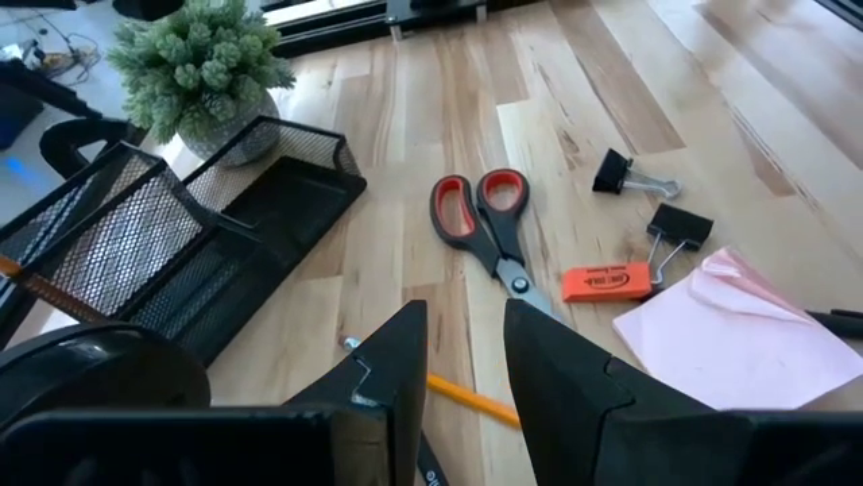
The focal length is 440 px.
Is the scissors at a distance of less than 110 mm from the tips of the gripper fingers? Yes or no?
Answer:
no
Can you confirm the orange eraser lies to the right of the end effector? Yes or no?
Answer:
yes
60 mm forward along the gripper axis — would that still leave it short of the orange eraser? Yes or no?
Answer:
yes
